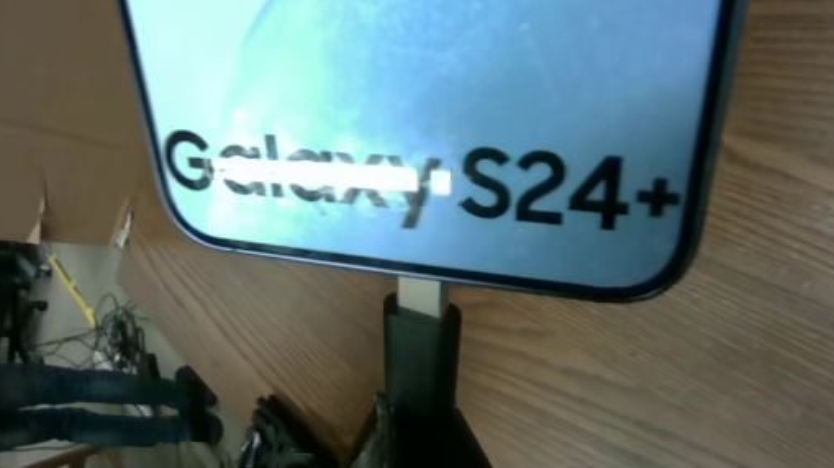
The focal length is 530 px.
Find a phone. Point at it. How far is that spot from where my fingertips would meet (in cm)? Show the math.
Where the fingertips would meet: at (429, 432), depth ≈ 9.5 cm
Phone: at (433, 107), depth ≈ 6.2 cm
Forward = object depth − fingertip depth = 6.2 − 9.5 = -3.3 cm
Right of the fingertips ≈ 0.0 cm
Down from the fingertips ≈ -5.0 cm
Distance = √(forward² + right² + down²) = √((-3.3)² + 0.0² + (-5.0)²) = 6.0 cm
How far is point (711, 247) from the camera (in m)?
0.317
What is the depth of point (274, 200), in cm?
7.4
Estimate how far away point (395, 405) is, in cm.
8.7
